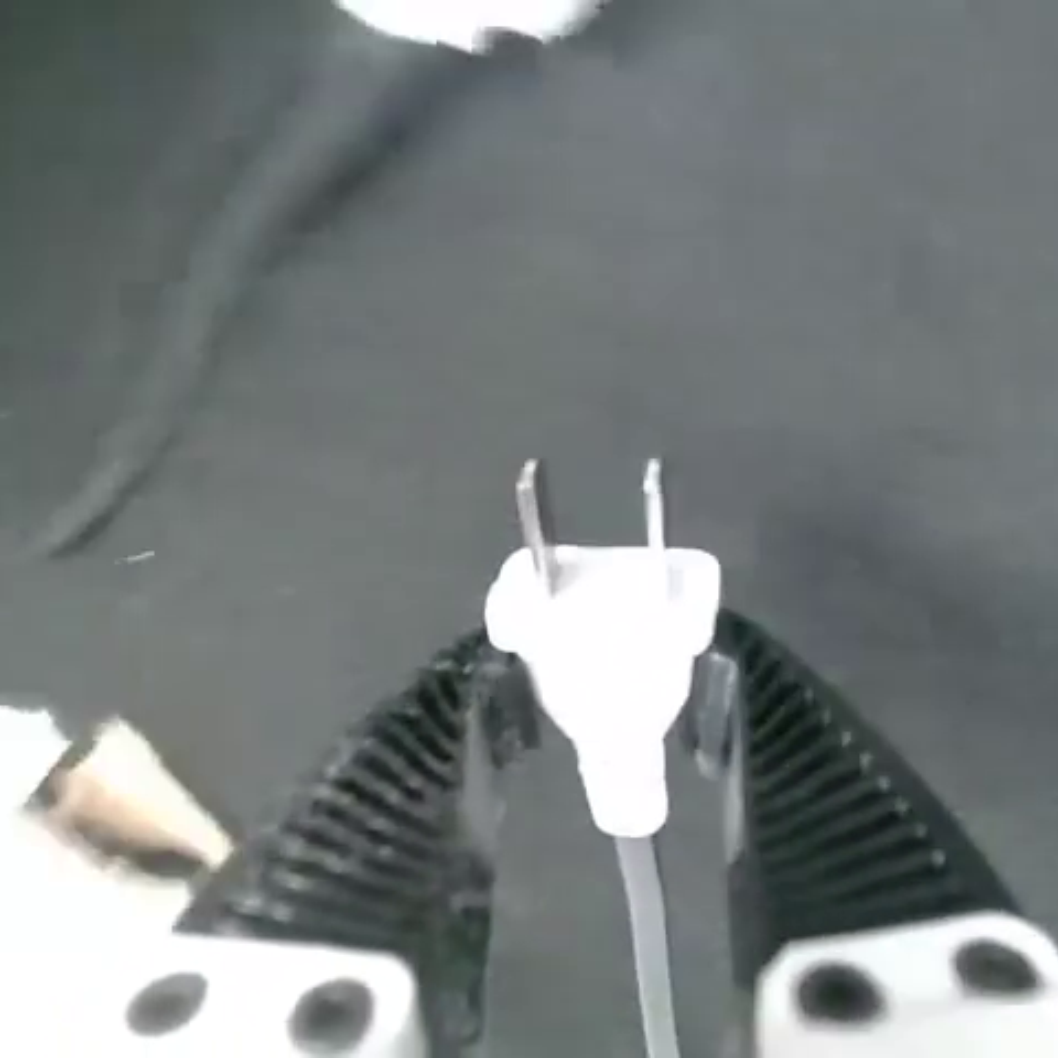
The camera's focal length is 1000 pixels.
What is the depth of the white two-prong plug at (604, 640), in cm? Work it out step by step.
Real size ≈ 2.7 cm
Edges: (486, 610), (693, 663)
Apparent size = √((693 - 486)² + (663 - 610)²) = 214 px
Distance = focal length × real size / apparent size = 1000 × 2.7 / 214 = 12.6 cm
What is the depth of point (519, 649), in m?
0.121
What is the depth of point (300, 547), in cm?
17.0
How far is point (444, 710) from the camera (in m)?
0.109
